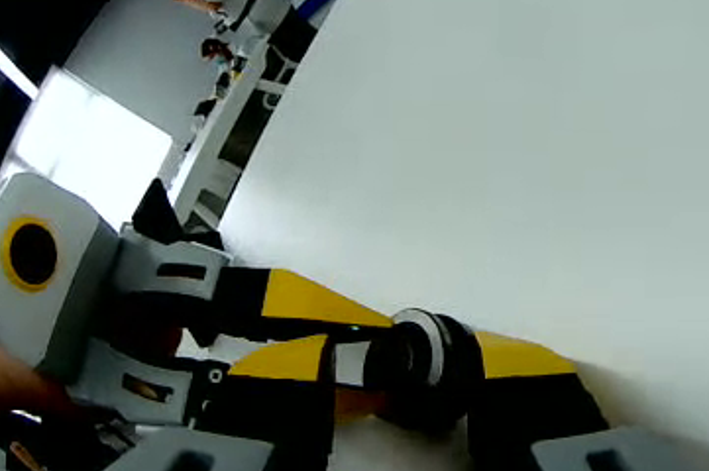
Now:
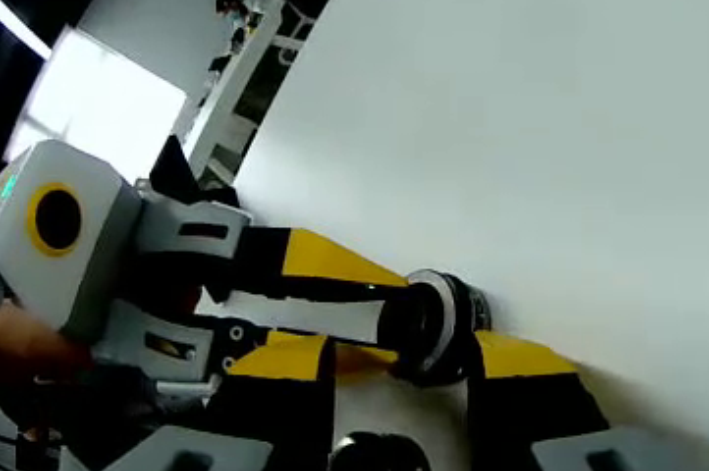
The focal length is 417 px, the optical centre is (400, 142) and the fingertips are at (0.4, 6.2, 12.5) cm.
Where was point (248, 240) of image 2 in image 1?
[227, 280]
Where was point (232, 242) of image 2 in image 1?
[211, 282]
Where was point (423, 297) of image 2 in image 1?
[409, 336]
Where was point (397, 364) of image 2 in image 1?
[385, 404]
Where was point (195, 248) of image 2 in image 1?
[173, 288]
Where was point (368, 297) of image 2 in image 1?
[352, 338]
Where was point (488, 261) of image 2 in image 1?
[473, 297]
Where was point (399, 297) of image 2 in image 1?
[385, 336]
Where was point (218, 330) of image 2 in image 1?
[198, 373]
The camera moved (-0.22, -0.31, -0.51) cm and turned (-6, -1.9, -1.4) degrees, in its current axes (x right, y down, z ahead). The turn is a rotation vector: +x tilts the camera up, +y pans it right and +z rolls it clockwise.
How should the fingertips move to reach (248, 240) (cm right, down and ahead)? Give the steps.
Same point in image 1: (227, 280)
Lens distortion: too large to triangulate
Depth ~ 15.3 cm
Right of the camera ~ -6.0 cm
Down from the camera ~ 3.9 cm
From the fingertips = (right, down, depth) - fingertips = (-6.0, 3.9, 15.3) - (0.4, 6.2, 12.5) = (-6.4, -2.3, 2.8) cm
If I closed now, would that point be between the fingertips? no
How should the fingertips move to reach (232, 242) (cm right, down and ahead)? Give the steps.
Same point in image 1: (211, 282)
Lens distortion: too large to triangulate
Depth ~ 15.2 cm
Right of the camera ~ -6.6 cm
Down from the camera ~ 4.0 cm
From the fingertips = (right, down, depth) - fingertips = (-6.6, 4.0, 15.2) - (0.4, 6.2, 12.5) = (-7.0, -2.2, 2.7) cm
If I closed now, would that point be between the fingertips? no
